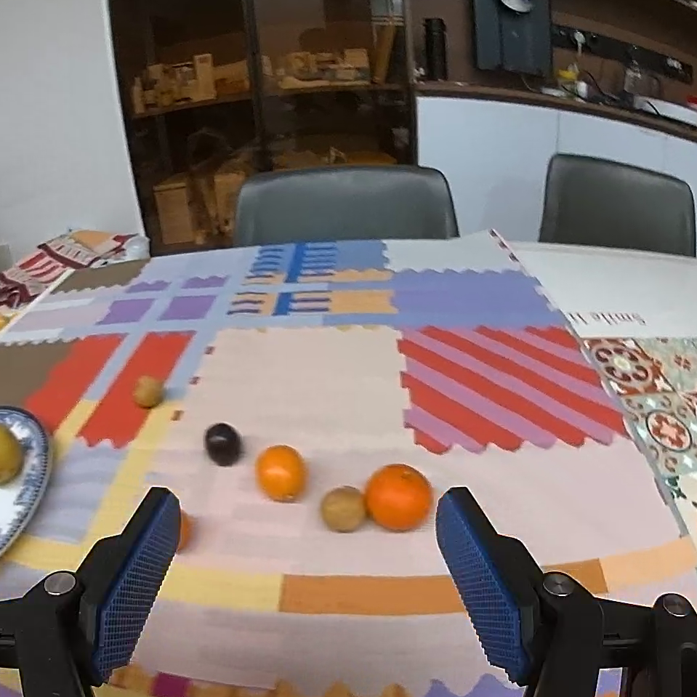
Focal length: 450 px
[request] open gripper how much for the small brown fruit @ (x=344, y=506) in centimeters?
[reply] The small brown fruit @ (x=344, y=506) is approximately 2.6 centimeters in width.
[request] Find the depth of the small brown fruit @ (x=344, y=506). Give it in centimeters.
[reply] The distance from the camera to the small brown fruit @ (x=344, y=506) is 25.1 centimeters.
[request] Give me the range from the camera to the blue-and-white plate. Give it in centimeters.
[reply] The blue-and-white plate appears at a camera distance of 27.4 centimeters.
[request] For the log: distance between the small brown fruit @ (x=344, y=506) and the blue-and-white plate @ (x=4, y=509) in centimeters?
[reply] The segment joining the small brown fruit @ (x=344, y=506) and the blue-and-white plate @ (x=4, y=509) has a length of 25.6 centimeters.
